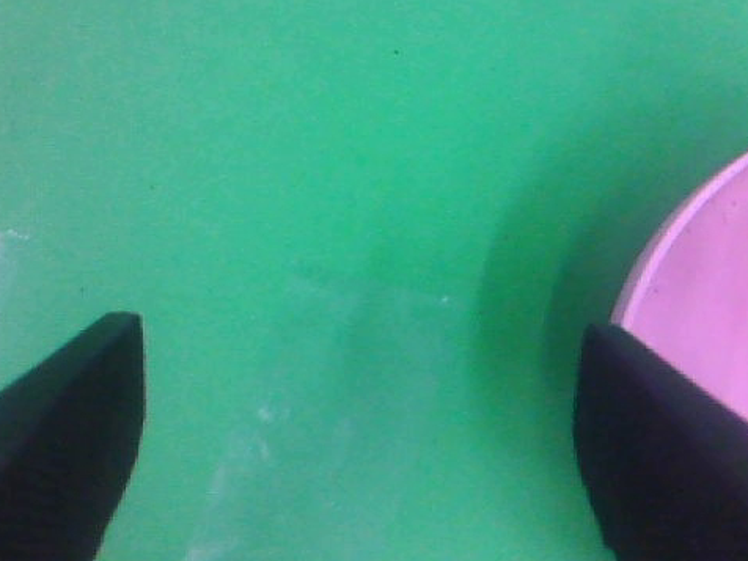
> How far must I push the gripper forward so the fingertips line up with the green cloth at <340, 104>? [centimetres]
approximately 16cm
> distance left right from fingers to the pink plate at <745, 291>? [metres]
right 0.13m
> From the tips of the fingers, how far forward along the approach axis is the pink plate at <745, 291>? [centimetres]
approximately 13cm
